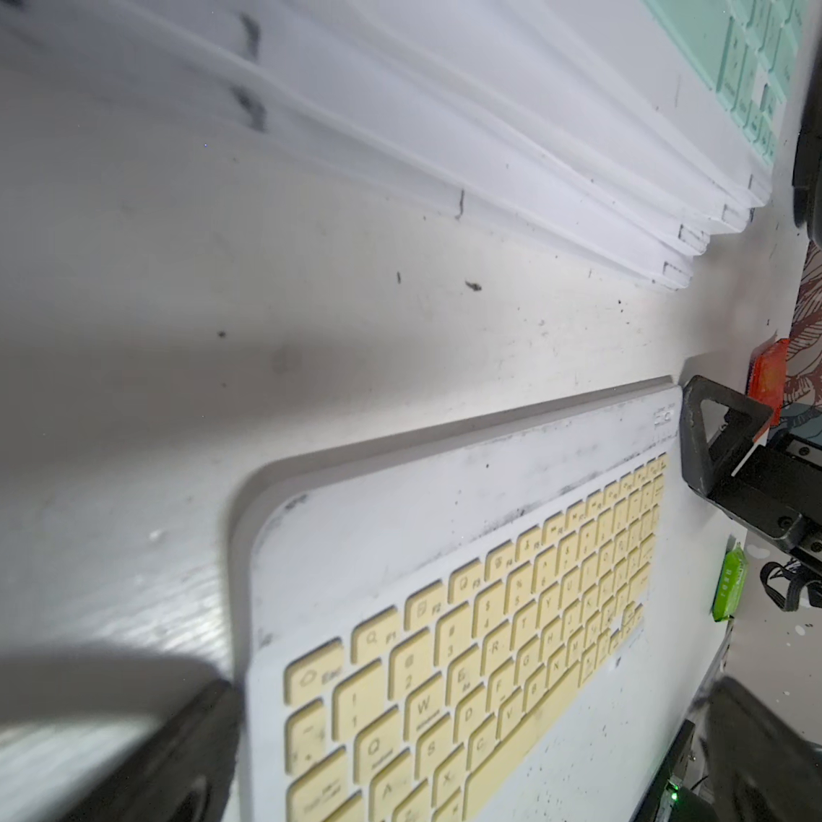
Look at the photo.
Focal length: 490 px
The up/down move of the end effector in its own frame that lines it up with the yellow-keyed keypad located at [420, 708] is 5 cm down.
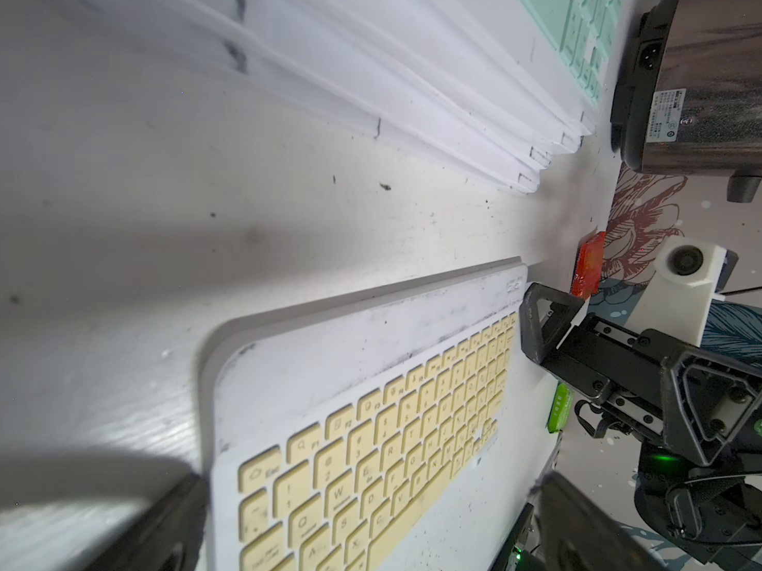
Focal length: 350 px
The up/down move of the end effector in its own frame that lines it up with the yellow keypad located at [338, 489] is 4 cm down.
